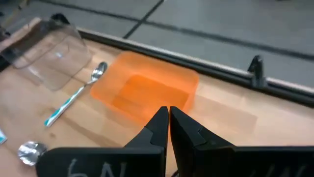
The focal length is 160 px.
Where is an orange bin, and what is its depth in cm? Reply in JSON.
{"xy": [147, 91], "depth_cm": 36.4}
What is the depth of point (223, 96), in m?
0.32
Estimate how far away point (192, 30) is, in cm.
174.2
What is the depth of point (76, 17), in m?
2.43
